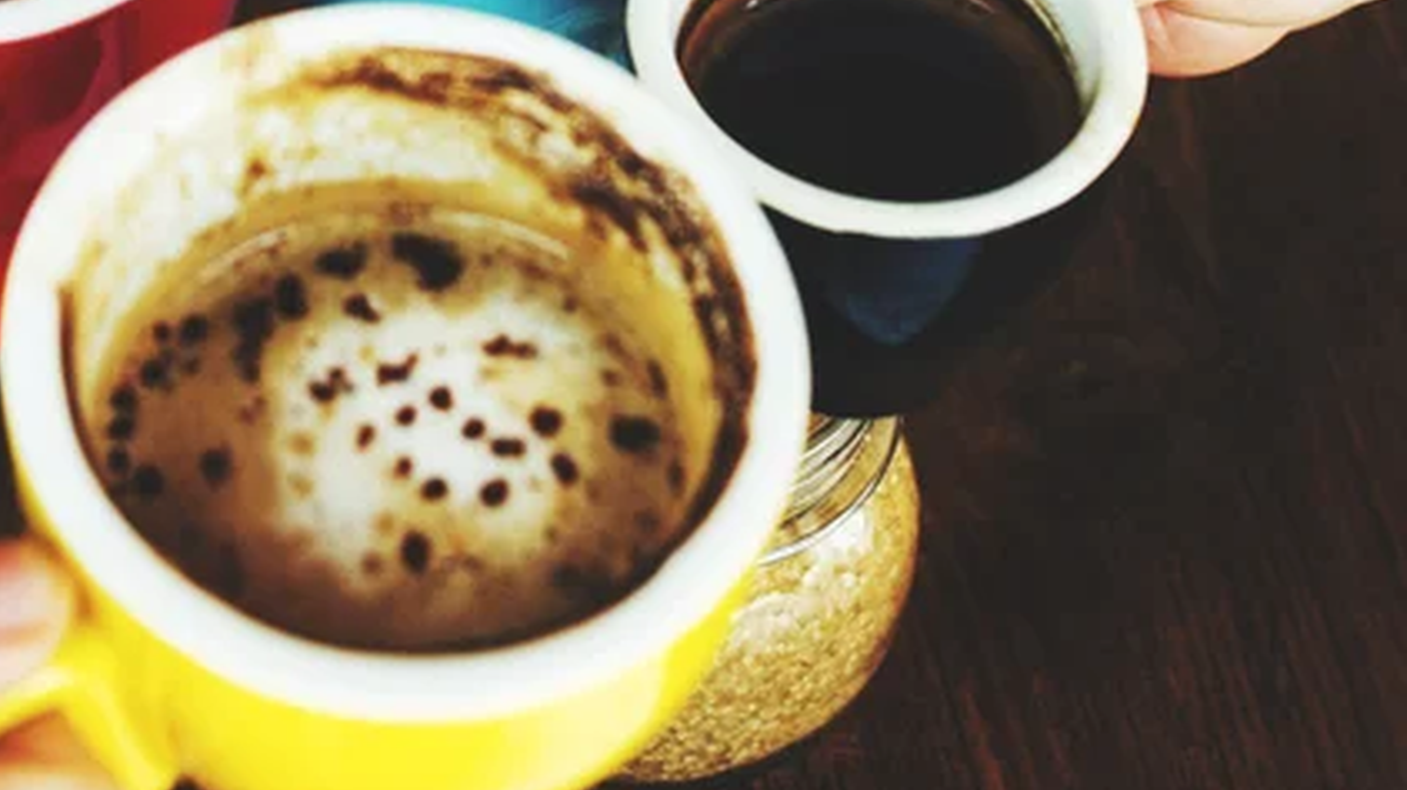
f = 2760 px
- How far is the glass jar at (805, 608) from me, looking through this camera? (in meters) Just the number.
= 0.412
